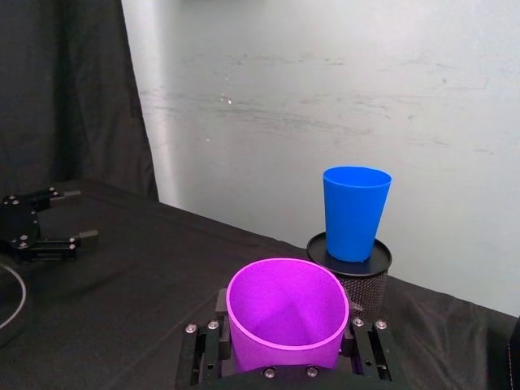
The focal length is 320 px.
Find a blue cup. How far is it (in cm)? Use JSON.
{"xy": [356, 190], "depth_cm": 27.5}
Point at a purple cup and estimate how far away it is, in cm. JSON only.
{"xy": [288, 305], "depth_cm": 16.3}
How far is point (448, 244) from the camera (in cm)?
67.8
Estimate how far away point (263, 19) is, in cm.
73.3
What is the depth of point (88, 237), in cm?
35.2
